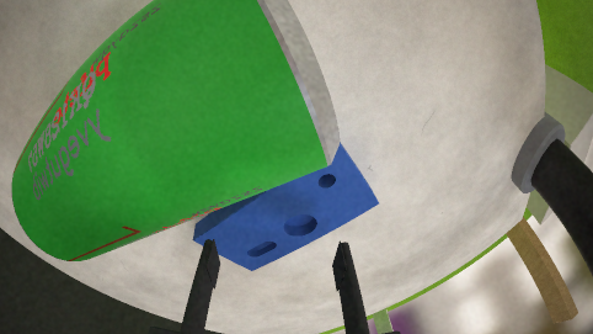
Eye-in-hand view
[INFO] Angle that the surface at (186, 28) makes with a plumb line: 54°
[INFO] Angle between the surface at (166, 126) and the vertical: 82°
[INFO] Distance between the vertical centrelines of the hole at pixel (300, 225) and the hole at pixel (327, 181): 3.6 centimeters
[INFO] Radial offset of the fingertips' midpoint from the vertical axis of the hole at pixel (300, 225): 1.7 centimeters
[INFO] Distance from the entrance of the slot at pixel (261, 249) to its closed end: 0.5 centimeters
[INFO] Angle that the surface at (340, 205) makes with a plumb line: 90°
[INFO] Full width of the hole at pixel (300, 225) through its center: 2.1 centimeters
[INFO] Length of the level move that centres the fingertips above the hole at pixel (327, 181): 4.1 centimeters
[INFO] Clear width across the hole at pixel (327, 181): 0.9 centimeters
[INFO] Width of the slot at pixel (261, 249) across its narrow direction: 1.0 centimeters
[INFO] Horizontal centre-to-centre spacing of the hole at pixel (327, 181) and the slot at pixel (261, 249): 6.7 centimeters
